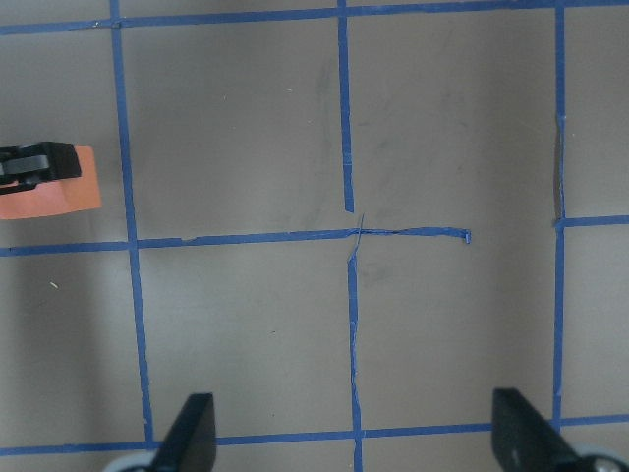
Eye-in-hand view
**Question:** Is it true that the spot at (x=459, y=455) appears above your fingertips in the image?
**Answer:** no

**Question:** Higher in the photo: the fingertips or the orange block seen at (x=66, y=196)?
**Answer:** the orange block seen at (x=66, y=196)

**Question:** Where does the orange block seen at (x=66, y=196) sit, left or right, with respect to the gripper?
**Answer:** left

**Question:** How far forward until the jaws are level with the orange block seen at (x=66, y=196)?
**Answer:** around 0.253 meters

